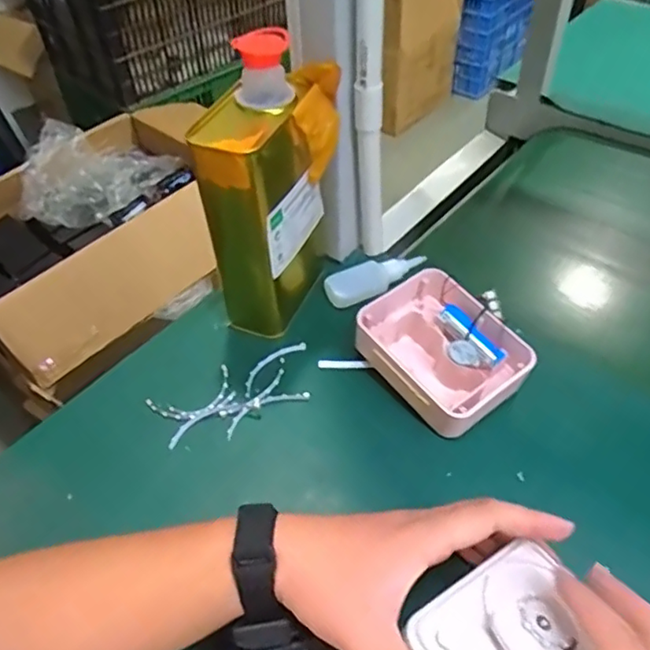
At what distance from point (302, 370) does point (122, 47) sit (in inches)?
46.20

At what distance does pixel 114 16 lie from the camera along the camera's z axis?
1.319 metres

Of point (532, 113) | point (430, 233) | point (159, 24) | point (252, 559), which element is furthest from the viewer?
point (159, 24)

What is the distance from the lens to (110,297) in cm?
135.5

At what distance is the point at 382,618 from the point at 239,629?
0.090 m

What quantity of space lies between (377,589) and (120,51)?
4.588 feet

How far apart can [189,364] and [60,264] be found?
768 mm

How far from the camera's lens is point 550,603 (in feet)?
1.169

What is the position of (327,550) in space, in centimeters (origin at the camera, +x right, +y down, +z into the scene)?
(0.2, 13.4, 35.7)

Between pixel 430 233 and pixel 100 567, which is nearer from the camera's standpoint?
pixel 100 567

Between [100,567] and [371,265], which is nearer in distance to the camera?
[100,567]

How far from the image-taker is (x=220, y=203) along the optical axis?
18.71 inches

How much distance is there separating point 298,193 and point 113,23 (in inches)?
43.21

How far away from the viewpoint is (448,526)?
1.175ft

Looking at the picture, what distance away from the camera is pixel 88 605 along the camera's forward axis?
34.3 cm

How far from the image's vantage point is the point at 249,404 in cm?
50.8

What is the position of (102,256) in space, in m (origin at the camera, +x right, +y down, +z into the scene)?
(-0.463, -0.144, 1.250)

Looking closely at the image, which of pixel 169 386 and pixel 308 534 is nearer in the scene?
pixel 308 534

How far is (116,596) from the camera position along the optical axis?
1.131ft

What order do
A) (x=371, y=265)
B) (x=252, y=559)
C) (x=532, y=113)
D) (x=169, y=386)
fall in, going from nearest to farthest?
(x=252, y=559) → (x=169, y=386) → (x=371, y=265) → (x=532, y=113)

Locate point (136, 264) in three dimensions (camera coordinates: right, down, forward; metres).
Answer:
(-0.420, -0.136, 1.337)

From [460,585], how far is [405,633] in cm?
4.8

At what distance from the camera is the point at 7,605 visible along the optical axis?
13.88 inches
